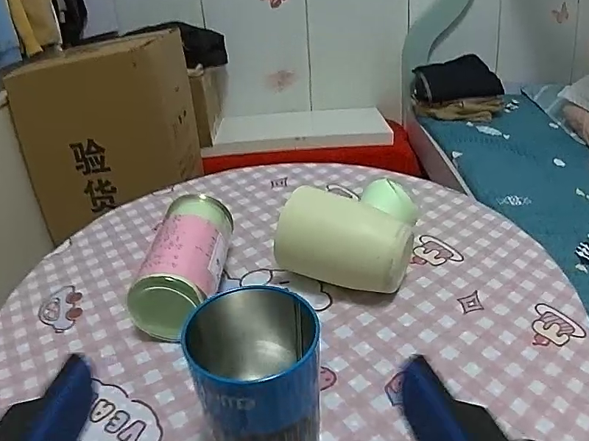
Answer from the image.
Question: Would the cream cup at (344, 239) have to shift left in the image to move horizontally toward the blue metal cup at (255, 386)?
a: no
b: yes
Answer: b

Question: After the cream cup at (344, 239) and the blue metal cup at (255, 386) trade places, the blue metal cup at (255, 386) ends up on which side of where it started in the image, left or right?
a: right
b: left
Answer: a

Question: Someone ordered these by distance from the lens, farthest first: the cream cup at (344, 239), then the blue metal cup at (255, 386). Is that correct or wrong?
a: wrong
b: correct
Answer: b

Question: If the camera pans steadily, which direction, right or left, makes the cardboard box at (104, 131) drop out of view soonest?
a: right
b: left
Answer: a

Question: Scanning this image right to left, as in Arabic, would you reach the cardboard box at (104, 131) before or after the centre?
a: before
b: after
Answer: b

